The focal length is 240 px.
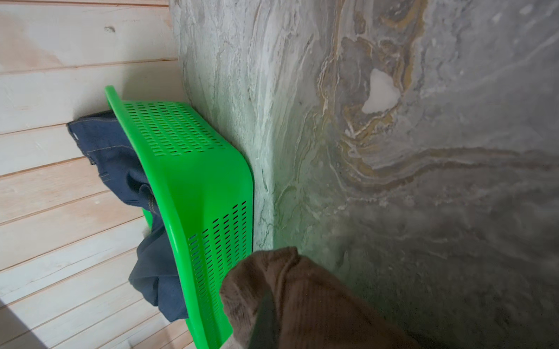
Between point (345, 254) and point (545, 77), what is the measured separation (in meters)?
0.138

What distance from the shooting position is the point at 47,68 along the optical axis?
0.293 metres

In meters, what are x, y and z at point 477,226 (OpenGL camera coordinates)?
(0.086, -0.021, -0.103)

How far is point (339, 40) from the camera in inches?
4.95

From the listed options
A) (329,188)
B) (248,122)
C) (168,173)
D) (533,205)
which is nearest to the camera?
(533,205)

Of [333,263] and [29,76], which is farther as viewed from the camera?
[29,76]

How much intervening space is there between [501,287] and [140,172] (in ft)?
1.101

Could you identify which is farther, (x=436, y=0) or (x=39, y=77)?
(x=39, y=77)

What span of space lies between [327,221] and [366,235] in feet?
0.109

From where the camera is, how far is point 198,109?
329mm

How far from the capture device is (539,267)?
0.091 metres

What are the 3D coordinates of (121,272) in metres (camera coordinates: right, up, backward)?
(-0.321, -0.187, -0.487)

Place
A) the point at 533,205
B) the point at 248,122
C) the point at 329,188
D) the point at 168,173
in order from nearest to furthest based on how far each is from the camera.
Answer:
the point at 533,205 < the point at 329,188 < the point at 168,173 < the point at 248,122

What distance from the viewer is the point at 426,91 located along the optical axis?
3.97 inches

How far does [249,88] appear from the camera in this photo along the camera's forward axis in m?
0.209

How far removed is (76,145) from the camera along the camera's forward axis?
1.069 feet

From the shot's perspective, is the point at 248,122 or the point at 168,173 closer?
the point at 168,173

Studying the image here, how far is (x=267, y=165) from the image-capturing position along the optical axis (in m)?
0.229

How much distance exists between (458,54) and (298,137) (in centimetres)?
10.6

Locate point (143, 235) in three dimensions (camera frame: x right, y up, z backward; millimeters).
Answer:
(-273, -113, -479)

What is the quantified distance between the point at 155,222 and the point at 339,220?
0.385m

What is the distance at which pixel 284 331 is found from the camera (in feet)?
0.236

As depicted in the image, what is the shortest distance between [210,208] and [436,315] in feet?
0.569
